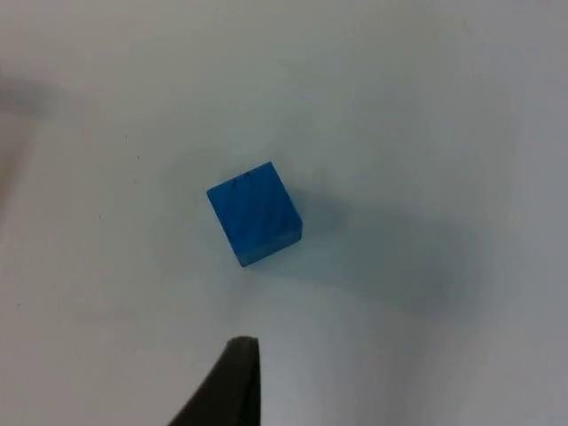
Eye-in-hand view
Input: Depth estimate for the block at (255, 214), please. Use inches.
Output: Close to 13.7 in.
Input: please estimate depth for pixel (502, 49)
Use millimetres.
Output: Somewhere near 438 mm.
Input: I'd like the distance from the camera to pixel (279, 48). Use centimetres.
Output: It's 43.9 cm away.
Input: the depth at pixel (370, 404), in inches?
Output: It's roughly 14.2 in from the lens.
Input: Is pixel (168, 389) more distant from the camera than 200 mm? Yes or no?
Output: yes
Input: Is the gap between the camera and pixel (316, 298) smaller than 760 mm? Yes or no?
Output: yes
